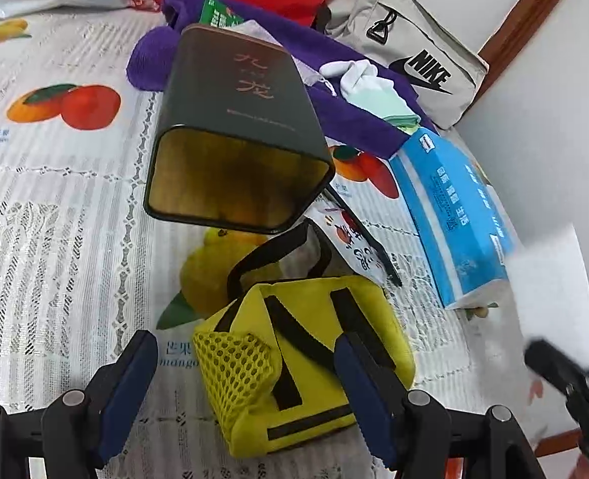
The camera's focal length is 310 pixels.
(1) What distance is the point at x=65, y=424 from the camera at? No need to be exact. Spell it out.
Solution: Five centimetres
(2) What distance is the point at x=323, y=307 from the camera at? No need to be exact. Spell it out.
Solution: Fifteen centimetres
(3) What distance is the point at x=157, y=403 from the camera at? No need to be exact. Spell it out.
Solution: Ten centimetres
